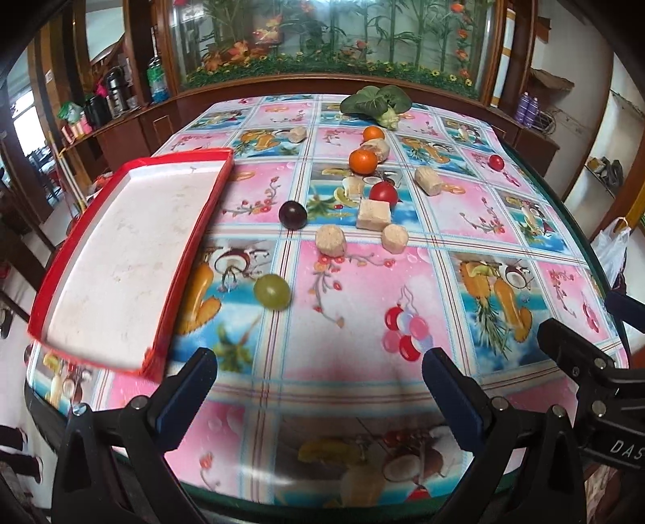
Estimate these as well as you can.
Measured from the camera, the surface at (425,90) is 36 in away.
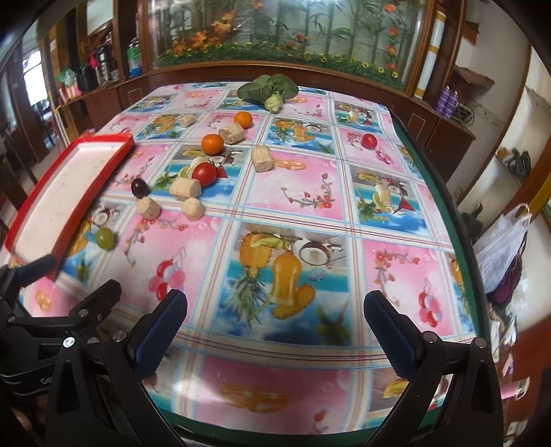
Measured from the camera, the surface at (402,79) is 35 in away.
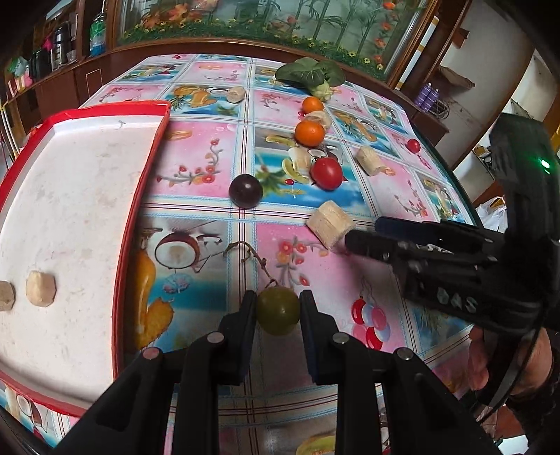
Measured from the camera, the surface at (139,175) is 6 in away.
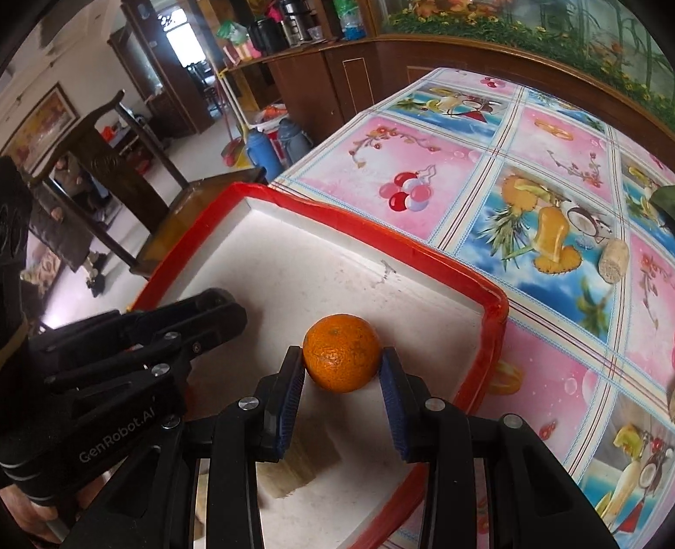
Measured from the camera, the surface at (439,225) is 7 in away.
